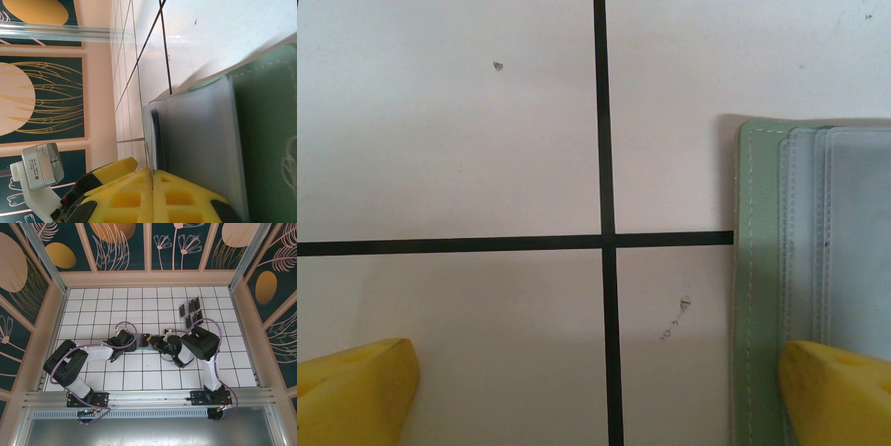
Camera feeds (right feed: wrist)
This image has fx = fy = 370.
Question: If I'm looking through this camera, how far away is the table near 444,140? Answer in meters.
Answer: 0.109 m.

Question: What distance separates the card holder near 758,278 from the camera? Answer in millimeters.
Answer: 101 mm.

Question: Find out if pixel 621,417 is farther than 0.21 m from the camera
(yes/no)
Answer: No.

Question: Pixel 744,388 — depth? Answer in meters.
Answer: 0.096 m.

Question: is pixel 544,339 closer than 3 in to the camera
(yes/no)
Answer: No.

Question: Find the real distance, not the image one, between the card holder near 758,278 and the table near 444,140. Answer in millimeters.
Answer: 98 mm.

